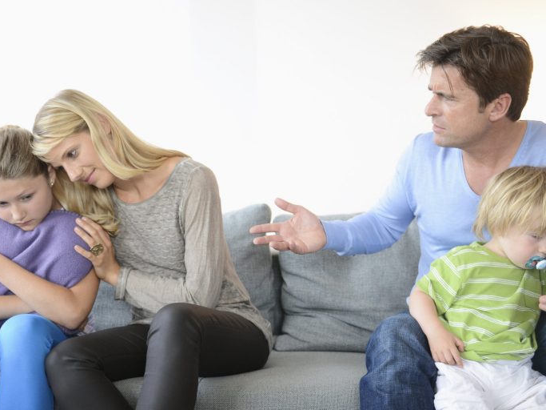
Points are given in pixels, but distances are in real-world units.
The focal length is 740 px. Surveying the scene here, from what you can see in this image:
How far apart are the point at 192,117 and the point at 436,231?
66.4 inches

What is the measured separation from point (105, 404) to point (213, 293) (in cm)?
42

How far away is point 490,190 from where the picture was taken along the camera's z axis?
1.60 m

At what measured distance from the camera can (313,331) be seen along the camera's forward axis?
2146 mm

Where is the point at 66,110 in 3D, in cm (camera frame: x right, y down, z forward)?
(-50, -23, 179)

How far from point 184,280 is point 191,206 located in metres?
0.19

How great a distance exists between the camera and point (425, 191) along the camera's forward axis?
1828 mm

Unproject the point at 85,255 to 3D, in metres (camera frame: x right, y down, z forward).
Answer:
(-0.46, 0.13, 1.82)

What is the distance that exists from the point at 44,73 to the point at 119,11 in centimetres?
46

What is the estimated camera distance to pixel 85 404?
4.78 ft

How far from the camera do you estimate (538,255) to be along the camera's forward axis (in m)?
1.53

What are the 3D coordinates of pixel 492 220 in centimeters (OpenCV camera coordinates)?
(47, 3, 158)

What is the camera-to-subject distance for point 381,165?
10.0ft

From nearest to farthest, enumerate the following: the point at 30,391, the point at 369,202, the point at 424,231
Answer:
the point at 30,391
the point at 424,231
the point at 369,202

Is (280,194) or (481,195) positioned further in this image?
(280,194)

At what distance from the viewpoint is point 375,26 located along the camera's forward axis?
3.04 metres

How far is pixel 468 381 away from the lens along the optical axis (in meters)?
1.45

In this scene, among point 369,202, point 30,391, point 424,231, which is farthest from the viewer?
point 369,202

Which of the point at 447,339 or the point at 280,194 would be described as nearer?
the point at 447,339

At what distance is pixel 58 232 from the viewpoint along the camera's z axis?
1842 millimetres

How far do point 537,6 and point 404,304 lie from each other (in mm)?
1553

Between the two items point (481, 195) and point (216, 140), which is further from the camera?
point (216, 140)

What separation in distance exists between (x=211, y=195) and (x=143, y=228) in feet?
0.67
